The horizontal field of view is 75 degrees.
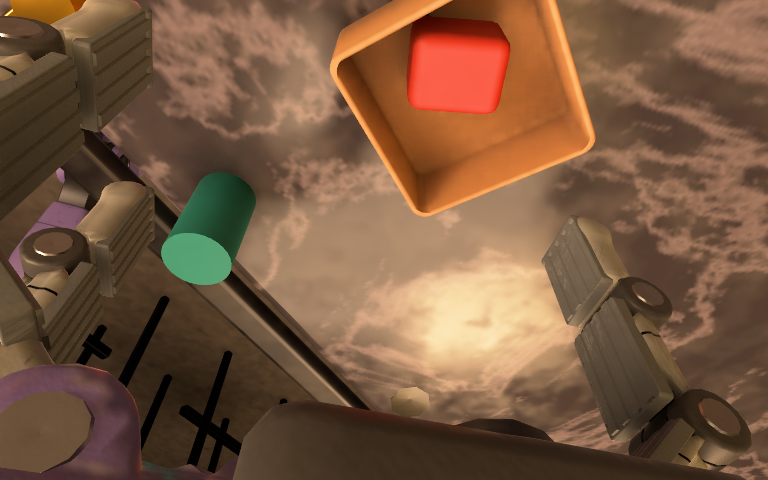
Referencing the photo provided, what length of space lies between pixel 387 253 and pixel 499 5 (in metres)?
0.208

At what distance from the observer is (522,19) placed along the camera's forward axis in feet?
0.988

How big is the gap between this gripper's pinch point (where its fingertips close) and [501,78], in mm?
164

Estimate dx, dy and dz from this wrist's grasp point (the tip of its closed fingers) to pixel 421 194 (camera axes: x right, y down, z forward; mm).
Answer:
(31, -17, 193)

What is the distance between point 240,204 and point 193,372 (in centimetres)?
188.4

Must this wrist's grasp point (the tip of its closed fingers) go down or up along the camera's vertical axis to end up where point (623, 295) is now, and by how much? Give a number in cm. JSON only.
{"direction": "down", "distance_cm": 2.9}

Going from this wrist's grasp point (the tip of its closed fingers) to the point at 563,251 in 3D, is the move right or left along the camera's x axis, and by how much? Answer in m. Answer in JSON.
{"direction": "right", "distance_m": 0.061}

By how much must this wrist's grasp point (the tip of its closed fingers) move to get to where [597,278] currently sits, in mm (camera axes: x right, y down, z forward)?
(64, 25, -17)

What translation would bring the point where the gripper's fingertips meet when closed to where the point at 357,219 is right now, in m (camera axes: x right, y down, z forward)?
(-0.016, -0.002, 0.249)

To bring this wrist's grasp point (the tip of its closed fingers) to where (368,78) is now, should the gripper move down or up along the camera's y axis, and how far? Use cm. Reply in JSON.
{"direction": "up", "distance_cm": 9.1}

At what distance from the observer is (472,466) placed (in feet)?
0.081

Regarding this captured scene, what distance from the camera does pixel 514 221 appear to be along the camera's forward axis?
40.0 centimetres

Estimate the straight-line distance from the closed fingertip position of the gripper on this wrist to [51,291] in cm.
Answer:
8.6

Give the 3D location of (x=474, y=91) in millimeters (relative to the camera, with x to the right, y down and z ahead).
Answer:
(52, -85, 283)

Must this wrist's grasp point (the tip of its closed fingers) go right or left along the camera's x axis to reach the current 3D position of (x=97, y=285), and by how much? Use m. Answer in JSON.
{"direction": "left", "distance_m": 0.069}

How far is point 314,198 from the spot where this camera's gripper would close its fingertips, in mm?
242

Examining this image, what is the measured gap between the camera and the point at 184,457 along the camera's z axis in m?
2.461

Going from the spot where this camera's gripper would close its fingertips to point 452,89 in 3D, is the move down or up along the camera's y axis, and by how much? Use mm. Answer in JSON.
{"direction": "up", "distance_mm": 71}

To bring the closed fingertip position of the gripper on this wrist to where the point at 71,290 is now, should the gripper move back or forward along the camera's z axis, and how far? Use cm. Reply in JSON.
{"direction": "back", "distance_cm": 3.5}

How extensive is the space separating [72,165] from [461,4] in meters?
0.295
